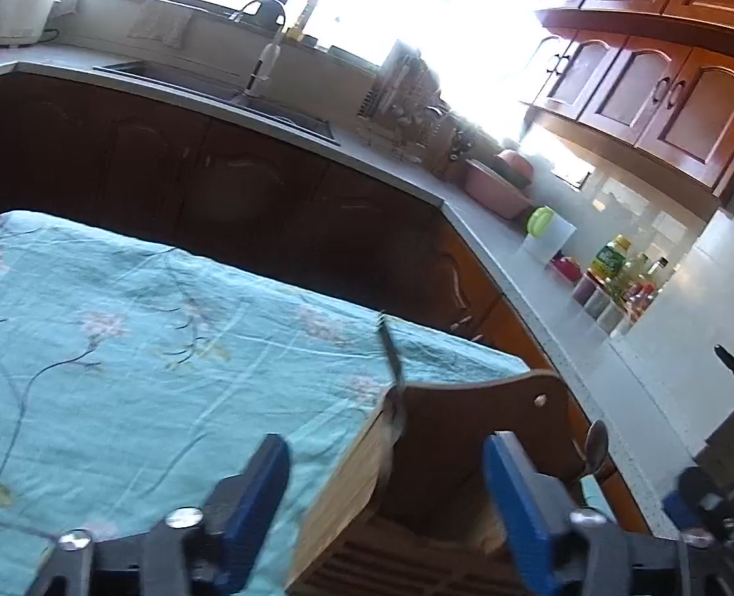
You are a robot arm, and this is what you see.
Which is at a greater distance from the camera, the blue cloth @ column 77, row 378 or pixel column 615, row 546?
blue cloth @ column 77, row 378
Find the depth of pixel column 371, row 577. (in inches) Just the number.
6.8
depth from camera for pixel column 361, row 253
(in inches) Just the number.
48.5
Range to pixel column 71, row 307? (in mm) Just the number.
288
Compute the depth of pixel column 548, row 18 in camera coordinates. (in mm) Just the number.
1249
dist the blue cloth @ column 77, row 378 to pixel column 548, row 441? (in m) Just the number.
0.320
